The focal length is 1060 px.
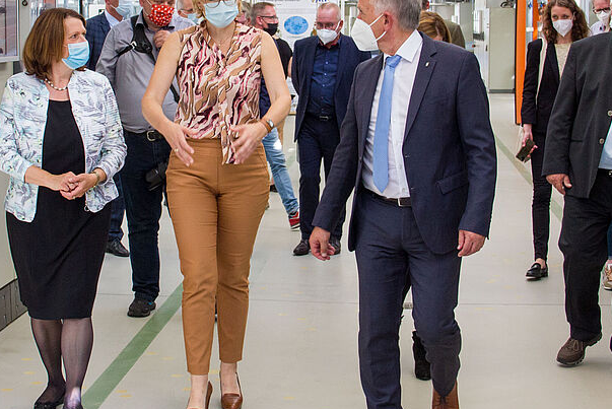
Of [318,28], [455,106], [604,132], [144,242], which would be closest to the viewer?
[455,106]

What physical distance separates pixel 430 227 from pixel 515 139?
10.2 metres

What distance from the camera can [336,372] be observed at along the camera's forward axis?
4314 millimetres

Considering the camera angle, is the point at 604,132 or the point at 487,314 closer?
the point at 604,132

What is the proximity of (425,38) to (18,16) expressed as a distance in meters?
2.49

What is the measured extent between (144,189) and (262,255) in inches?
70.2

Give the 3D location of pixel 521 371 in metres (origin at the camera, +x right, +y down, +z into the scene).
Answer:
(0.88, 0.68, 4.35)

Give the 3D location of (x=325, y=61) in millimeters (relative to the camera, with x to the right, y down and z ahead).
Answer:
(113, -839, 6188)

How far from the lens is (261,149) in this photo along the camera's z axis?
380 centimetres

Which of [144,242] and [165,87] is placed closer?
[165,87]

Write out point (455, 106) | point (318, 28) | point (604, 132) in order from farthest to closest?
point (318, 28) → point (604, 132) → point (455, 106)

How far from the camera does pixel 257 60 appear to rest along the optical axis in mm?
3693

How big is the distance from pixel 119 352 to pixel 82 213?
44.6 inches

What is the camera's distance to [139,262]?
16.9 ft

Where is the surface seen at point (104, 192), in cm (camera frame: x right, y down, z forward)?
(-70, -4, 365)

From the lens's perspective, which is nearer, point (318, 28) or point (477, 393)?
point (477, 393)

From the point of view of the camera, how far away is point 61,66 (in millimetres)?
3610

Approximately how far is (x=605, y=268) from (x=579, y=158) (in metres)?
1.94

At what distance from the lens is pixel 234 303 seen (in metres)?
3.85

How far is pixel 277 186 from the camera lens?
23.5ft

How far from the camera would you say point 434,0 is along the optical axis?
3864cm

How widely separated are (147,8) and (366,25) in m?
1.76

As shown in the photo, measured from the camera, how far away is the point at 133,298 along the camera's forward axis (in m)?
5.45
